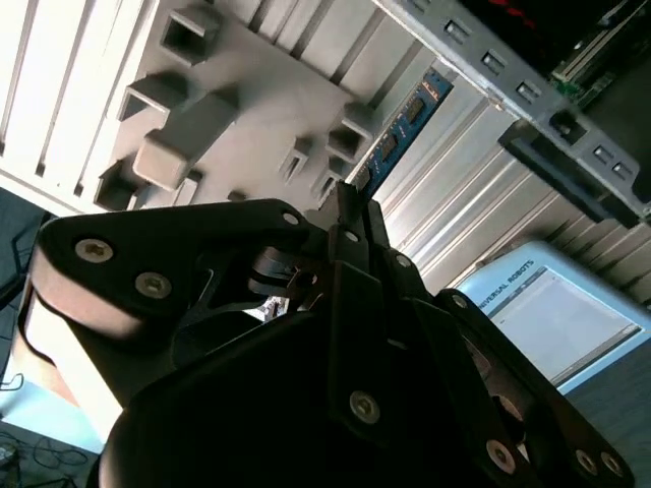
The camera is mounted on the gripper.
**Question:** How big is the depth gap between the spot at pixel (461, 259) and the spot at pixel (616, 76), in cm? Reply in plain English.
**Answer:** Subtracting the depth of the spot at pixel (616, 76) from that of the spot at pixel (461, 259) gives 12.2 cm.

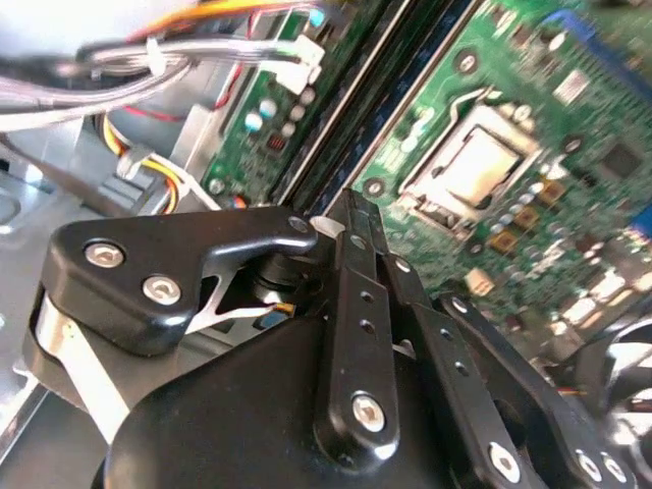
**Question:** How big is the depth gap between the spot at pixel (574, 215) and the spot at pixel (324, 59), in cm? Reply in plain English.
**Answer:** Subtracting the depth of the spot at pixel (324, 59) from that of the spot at pixel (574, 215) gives 5.1 cm.

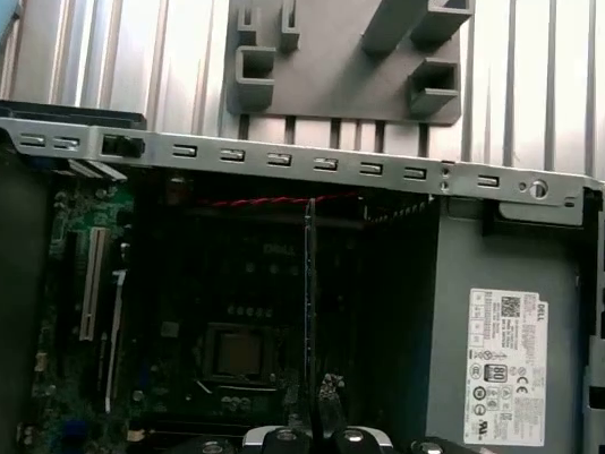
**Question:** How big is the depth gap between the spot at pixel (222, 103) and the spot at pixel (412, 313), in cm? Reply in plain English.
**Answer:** Subtracting the depth of the spot at pixel (412, 313) from that of the spot at pixel (222, 103) gives 12.1 cm.

